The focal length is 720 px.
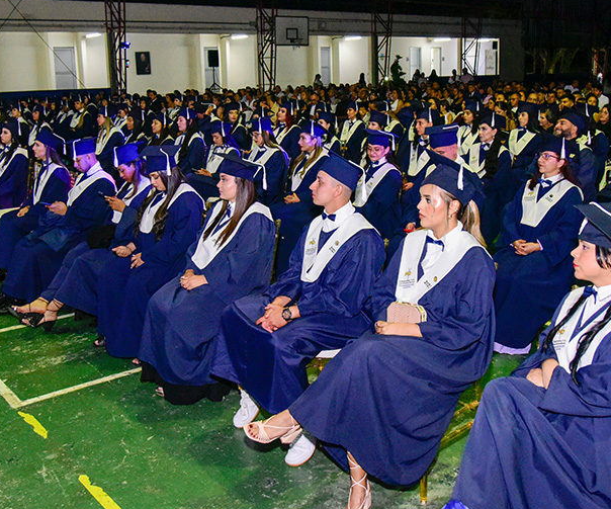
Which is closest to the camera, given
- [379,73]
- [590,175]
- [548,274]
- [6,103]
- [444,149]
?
[548,274]

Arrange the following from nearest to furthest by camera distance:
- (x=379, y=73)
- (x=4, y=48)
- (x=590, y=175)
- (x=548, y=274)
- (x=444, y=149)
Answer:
1. (x=548, y=274)
2. (x=444, y=149)
3. (x=590, y=175)
4. (x=4, y=48)
5. (x=379, y=73)

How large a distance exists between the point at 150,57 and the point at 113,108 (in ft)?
34.6

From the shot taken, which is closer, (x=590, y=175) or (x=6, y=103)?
(x=590, y=175)

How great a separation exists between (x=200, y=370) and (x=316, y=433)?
4.69 feet

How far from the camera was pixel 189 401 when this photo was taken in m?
4.62

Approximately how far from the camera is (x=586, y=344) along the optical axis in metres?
2.77

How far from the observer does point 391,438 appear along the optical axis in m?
3.23

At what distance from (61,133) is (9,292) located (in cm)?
997

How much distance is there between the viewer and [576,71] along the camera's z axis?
33.1 metres

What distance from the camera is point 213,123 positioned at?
34.7 ft

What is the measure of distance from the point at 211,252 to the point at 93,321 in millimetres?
1967

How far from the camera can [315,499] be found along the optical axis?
3574 millimetres

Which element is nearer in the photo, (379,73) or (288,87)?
(288,87)

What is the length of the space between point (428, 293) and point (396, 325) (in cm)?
28

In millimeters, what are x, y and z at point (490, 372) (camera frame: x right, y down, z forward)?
(1284, 823, 4970)

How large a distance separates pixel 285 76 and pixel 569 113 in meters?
21.7

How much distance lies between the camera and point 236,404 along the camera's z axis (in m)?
4.66

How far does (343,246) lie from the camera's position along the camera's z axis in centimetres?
397

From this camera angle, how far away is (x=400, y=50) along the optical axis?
31.7 m

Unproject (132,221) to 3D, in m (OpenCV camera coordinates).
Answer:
(-1.39, -0.27, 5.76)

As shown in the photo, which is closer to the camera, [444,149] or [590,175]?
[444,149]

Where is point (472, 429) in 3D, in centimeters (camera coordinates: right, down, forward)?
(65, 68, 279)
